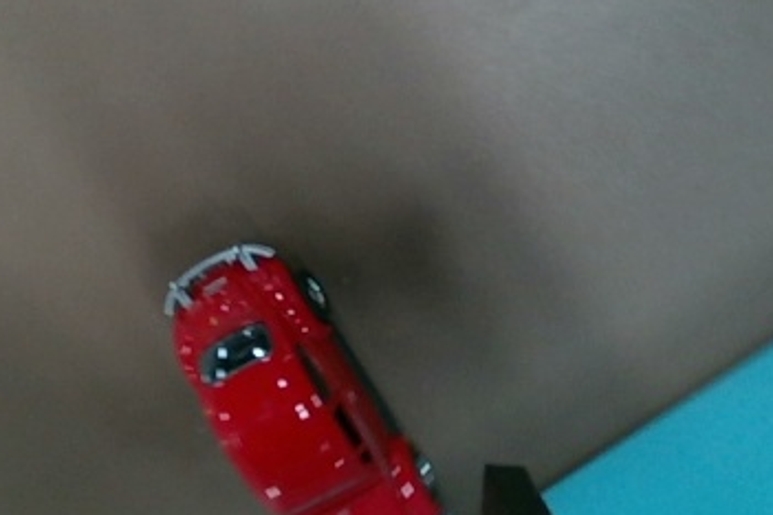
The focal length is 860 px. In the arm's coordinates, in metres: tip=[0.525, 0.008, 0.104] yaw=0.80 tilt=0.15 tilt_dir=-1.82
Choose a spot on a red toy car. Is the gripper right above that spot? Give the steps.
Red toy car: at (294, 408)
Going straight down, the gripper lands at: (288, 341)
Error right in the image ≈ 0.002 m
Error up in the image ≈ -0.016 m
Image right, in the arm's axes = (cos(yaw), sin(yaw)) = (cos(0.80), sin(0.80)) = (0.697, 0.717)
Image up, in the arm's axes = (-sin(yaw), cos(yaw)) = (-0.717, 0.697)
Move = error right × image right + error up × image up = 0.002 × (0.697, 0.717) + (-0.016) × (-0.717, 0.697) = (0.013, -0.010) m
Target = tip + move = (0.525, 0.008) + (0.013, -0.010) = (0.538, -0.002) m
Length of the move = √(0.013² + (-0.010)²) = 0.016 m
Lined up (within 0.02 m)? 0.016 < 0.02, so yes
